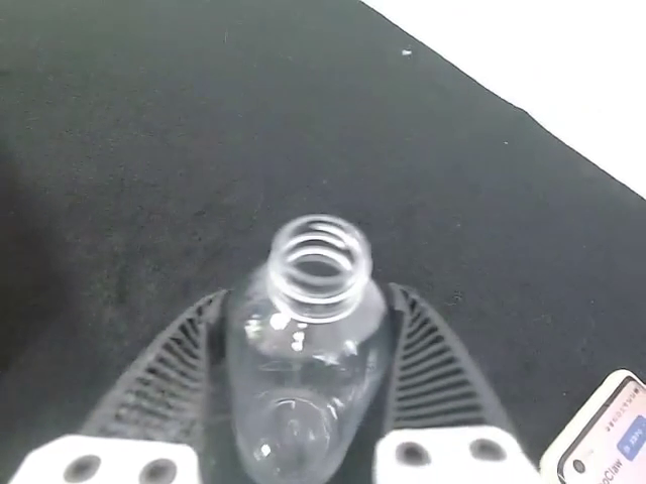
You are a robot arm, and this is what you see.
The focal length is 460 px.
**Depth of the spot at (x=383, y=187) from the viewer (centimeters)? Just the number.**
25.5

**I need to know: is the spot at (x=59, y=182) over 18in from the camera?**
no

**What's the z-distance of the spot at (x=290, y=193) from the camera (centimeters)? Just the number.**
24.3

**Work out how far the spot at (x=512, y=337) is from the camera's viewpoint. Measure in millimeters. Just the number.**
211

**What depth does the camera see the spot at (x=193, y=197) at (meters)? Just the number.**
0.231

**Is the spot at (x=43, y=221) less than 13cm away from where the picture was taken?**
no

